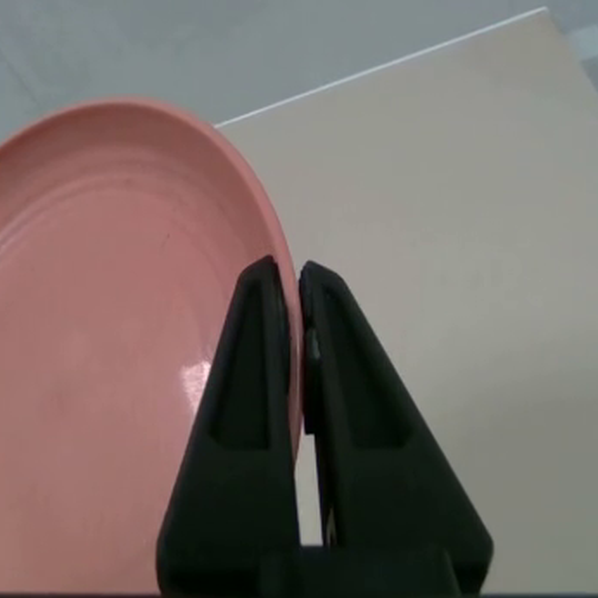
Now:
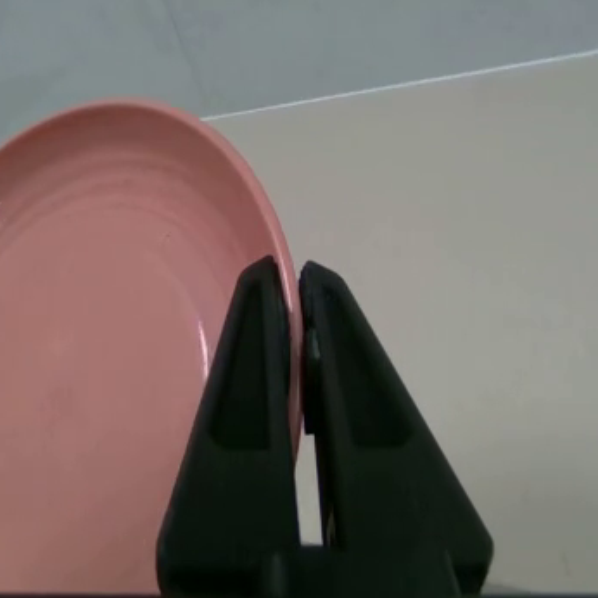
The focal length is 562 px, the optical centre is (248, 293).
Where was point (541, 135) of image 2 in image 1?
[385, 142]
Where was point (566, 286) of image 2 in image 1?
[416, 288]
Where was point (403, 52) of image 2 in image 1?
[257, 80]
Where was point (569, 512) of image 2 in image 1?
hidden
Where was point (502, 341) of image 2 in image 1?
hidden
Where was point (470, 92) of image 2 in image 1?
[321, 109]
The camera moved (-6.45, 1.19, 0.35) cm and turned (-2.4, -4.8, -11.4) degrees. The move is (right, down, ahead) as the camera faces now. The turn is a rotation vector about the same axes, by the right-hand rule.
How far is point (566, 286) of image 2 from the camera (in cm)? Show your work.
Match in image 1: (416, 288)
Lens distortion: small
Corrected for the turn = (416, 288) rotated by (2.4, 4.8, 11.4) degrees = (468, 303)
Disparity in x = 468 - 566 = -98 px
Pixels from centre = 468 - 248 = 220 px
Depth = (focal length * move right - pixels from centre * move ahead) / disparity = (562 * (-6.45) - 220 * 0.35) / (-98) = (-3624.9 - 77) / (-98) = -3701.9 / (-98) = 37.8 cm
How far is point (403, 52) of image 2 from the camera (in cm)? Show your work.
Match in image 1: (257, 80)
Lens distortion: small
Corrected for the turn = (257, 80) rotated by (2.4, 4.8, 11.4) degrees = (350, 62)
Disparity in x = 350 - 403 = -53 px
Pixels from centre = 350 - 248 = 102 px
Depth = (focal length * move right - pixels from centre * move ahead) / disparity = (562 * (-6.45) - 102 * 0.35) / (-53) = (-3624.9 - 35.7) / (-53) = -3660.6 / (-53) = 69.1 cm
